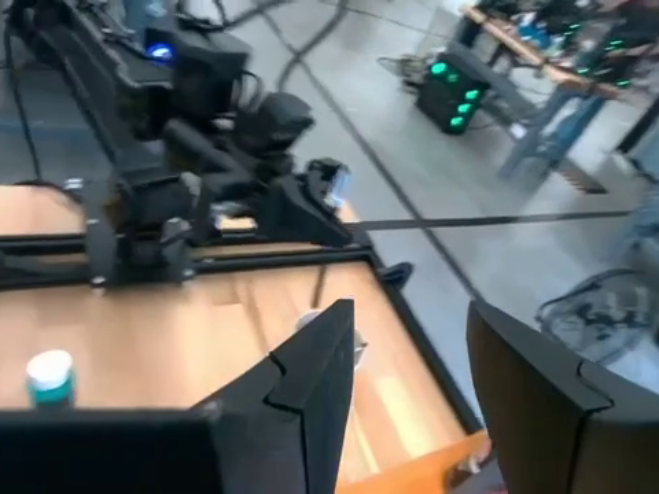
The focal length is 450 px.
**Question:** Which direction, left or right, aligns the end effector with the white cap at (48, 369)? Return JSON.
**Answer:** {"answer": "left"}

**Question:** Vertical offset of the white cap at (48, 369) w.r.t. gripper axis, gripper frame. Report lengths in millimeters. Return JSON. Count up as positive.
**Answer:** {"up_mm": -183}

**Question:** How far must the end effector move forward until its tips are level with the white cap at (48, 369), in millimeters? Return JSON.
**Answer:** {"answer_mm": 225}

